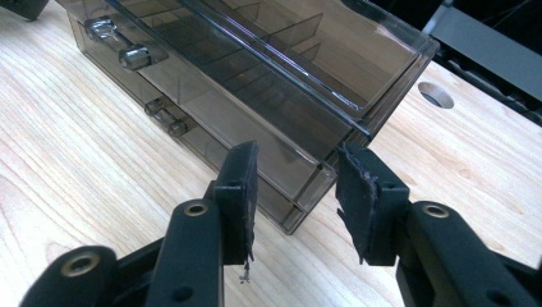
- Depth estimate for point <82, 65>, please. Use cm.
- Looking through the camera, point <82, 65> is about 22.8 cm away.
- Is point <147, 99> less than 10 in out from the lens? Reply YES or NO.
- YES
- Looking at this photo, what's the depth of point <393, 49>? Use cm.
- In this image, the depth of point <393, 49> is roughly 20.0 cm.
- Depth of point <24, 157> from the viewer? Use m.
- Looking through the camera, point <24, 157> is about 0.172 m away.
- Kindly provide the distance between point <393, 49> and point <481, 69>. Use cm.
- The actual distance between point <393, 49> and point <481, 69> is close to 206.3 cm.
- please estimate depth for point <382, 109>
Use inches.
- Point <382, 109> has a depth from the camera of 4.8 in.
